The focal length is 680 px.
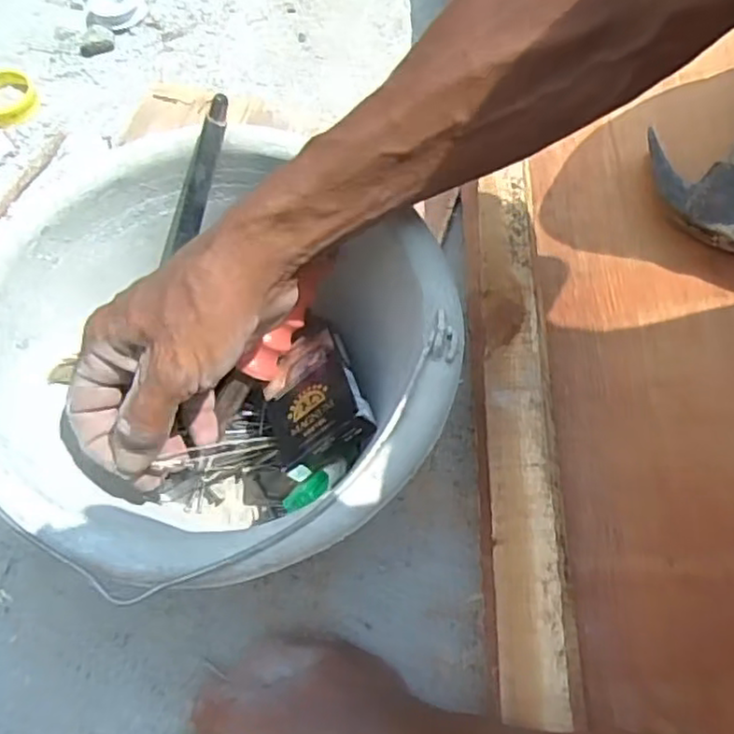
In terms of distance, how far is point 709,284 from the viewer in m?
0.44

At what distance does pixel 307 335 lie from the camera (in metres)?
0.45

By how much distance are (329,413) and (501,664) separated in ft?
0.56

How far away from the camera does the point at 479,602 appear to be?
0.46 meters

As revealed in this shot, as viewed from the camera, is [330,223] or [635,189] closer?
[330,223]

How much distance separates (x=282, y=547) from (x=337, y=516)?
28mm

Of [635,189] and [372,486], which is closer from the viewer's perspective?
[372,486]

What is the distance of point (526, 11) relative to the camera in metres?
0.28

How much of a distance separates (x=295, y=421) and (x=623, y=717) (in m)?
0.26

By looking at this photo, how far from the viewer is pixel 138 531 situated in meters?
0.32

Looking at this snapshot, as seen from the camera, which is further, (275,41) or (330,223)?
(275,41)

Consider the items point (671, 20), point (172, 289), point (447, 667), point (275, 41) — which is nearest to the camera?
point (671, 20)

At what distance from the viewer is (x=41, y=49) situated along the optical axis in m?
0.68

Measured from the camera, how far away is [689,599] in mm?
395

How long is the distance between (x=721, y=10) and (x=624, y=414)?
240mm

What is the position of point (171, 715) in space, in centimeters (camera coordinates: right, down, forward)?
(-12.3, 22.0, 43.7)

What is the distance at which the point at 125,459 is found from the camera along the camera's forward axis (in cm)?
35.8

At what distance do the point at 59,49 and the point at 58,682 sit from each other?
580 mm

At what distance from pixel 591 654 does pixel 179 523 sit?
0.28 m

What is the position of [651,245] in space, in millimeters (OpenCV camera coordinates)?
(200, -86, 471)

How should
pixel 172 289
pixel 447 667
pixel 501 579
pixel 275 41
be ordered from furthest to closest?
pixel 275 41
pixel 447 667
pixel 501 579
pixel 172 289

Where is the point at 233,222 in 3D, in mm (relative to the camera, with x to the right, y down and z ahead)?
(-64, -69, 323)

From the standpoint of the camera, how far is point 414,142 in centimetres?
30.8
